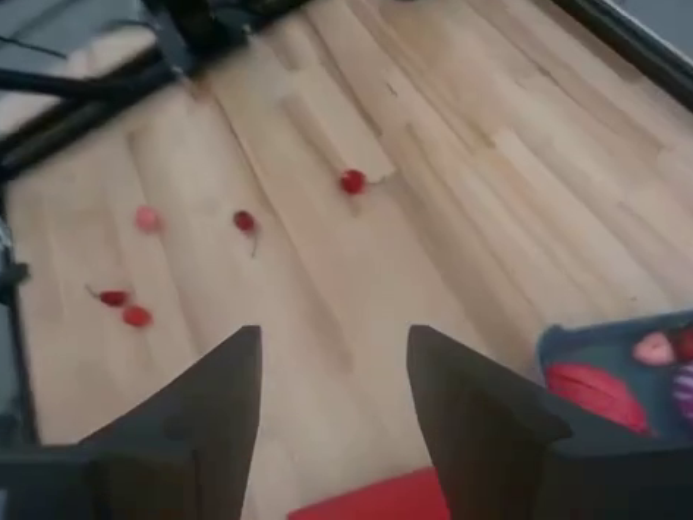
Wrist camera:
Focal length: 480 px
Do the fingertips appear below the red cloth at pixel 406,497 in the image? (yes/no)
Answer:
No.
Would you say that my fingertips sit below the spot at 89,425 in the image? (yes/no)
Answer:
No.
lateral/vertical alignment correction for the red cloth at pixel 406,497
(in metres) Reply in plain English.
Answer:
Roughly 0.075 metres to the right and 0.246 metres down.
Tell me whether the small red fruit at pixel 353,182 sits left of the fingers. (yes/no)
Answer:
no
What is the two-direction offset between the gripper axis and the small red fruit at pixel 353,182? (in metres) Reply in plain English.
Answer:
To center the small red fruit at pixel 353,182 on the tool axis, the gripper moves 0.050 metres to the right and 0.045 metres down.
